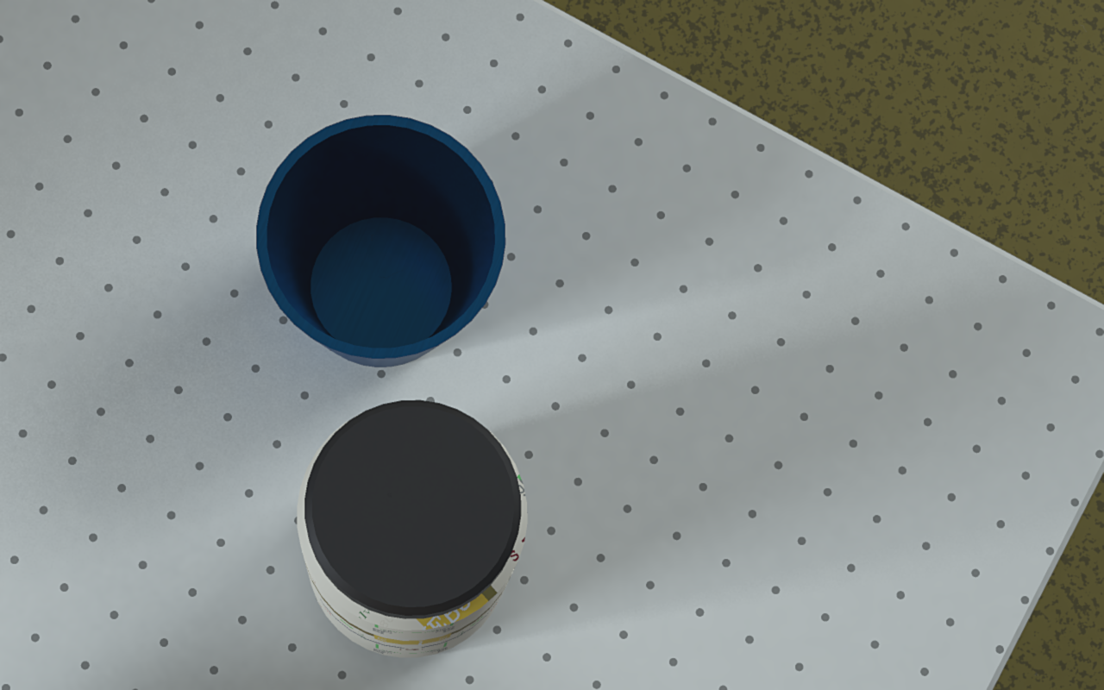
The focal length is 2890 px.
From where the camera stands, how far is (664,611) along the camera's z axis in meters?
0.873

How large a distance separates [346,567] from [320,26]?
0.749ft

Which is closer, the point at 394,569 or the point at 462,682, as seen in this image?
the point at 394,569

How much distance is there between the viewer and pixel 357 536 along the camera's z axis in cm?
73.3

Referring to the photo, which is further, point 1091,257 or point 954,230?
point 1091,257

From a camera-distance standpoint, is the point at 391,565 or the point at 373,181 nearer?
the point at 391,565

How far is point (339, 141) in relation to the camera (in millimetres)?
818

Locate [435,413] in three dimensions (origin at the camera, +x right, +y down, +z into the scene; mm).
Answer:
(-30, 18, 740)

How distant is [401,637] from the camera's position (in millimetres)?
778

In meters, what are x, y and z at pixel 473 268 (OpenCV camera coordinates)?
(-0.023, -0.022, 0.844)

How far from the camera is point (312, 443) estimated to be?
876mm

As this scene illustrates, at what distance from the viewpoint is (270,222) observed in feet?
2.658

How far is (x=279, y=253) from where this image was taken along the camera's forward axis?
0.826 metres

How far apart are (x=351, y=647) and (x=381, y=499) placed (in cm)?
14.1

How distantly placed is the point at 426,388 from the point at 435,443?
0.143 meters

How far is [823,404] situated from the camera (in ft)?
2.910

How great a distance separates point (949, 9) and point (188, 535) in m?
0.785
